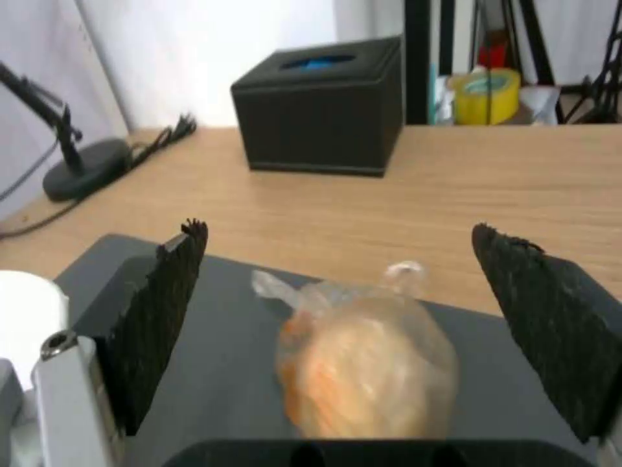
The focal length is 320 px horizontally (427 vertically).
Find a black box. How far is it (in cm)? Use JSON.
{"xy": [320, 106], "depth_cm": 38.5}
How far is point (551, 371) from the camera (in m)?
0.09
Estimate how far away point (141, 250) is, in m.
0.38
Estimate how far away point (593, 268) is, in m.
0.23
